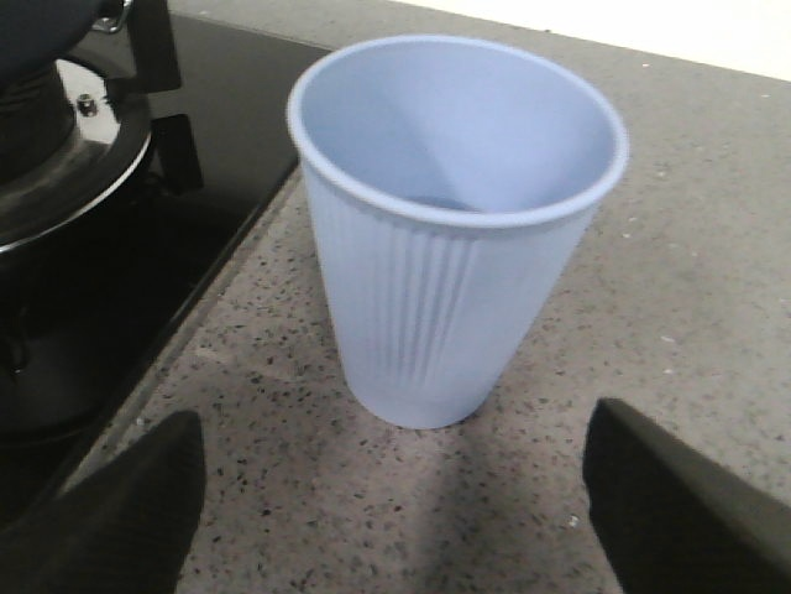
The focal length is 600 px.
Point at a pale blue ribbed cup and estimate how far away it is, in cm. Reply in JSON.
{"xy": [456, 236], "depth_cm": 12.8}
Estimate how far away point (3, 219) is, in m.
0.241
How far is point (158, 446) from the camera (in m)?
0.091
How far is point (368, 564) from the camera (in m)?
0.176
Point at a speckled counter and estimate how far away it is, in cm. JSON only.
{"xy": [692, 248], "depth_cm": 28.5}
